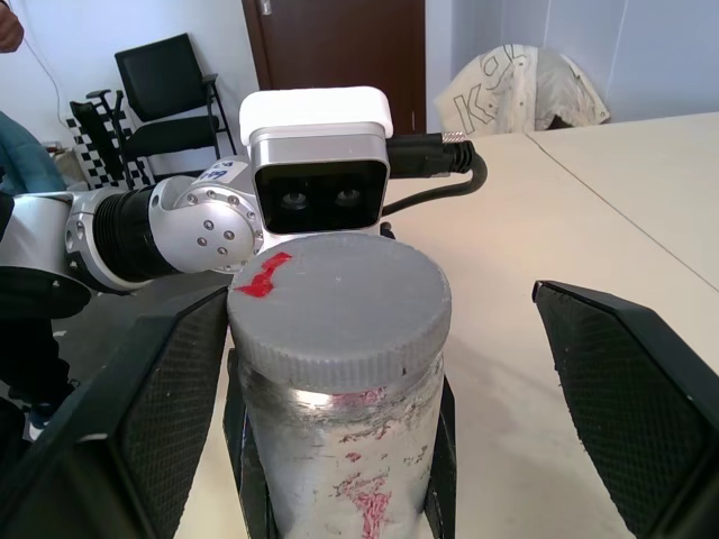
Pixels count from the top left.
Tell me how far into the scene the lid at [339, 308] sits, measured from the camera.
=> 8.3 centimeters
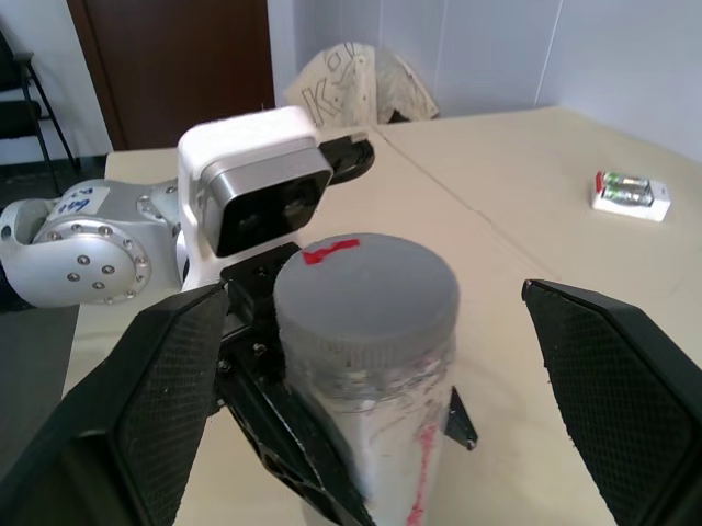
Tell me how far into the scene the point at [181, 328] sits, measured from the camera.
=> 7.5 centimeters
